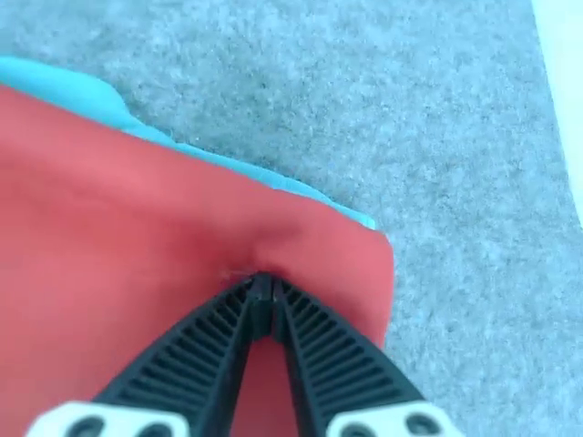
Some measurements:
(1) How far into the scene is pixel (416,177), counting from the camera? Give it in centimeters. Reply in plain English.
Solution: 22.8 cm or so.
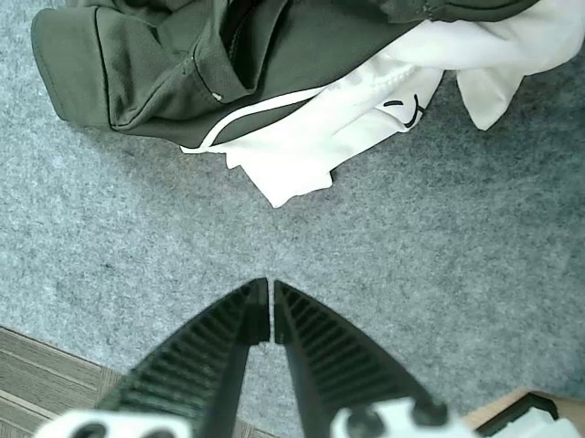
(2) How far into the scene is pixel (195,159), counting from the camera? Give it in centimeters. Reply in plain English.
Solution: 26.2 cm or so.
